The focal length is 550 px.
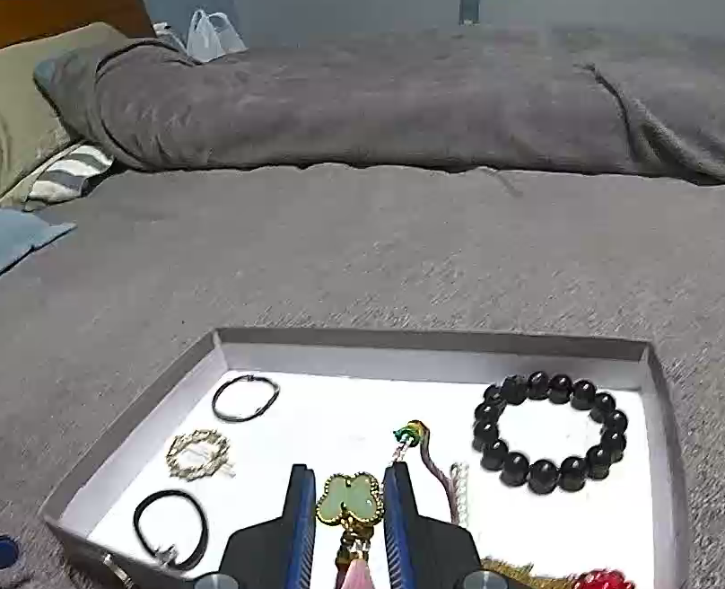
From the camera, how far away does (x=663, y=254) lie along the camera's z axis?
43.8 centimetres

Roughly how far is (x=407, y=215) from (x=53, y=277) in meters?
0.443

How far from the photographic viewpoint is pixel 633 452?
0.829ft

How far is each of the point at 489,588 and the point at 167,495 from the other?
0.254 metres

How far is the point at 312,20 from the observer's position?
219.2 cm

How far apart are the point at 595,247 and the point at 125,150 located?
88.4cm

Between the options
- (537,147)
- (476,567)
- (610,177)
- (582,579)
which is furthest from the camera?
(537,147)

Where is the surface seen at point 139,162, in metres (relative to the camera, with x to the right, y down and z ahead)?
(-0.424, -0.262, 0.984)

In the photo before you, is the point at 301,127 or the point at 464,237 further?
the point at 301,127

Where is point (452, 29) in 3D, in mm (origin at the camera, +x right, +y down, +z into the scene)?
(216, -635, 1201)

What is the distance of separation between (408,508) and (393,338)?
0.240 metres

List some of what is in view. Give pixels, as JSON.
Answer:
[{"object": "pink cord necklace", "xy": [348, 511]}]

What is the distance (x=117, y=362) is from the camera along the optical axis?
16.65 inches

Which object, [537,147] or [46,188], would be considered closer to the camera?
[537,147]

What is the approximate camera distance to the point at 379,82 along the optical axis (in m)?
0.866

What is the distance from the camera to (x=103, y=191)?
36.69 inches

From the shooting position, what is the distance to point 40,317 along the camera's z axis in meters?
0.531

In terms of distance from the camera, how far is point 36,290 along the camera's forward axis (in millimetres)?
601
